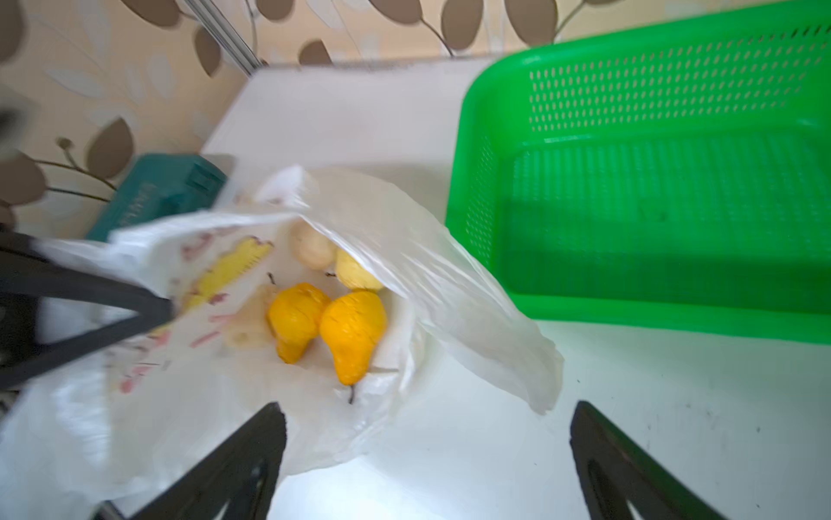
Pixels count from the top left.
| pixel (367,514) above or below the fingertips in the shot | below |
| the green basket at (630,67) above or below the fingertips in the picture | above |
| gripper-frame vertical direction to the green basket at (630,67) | up |
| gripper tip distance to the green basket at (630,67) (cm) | 37 |
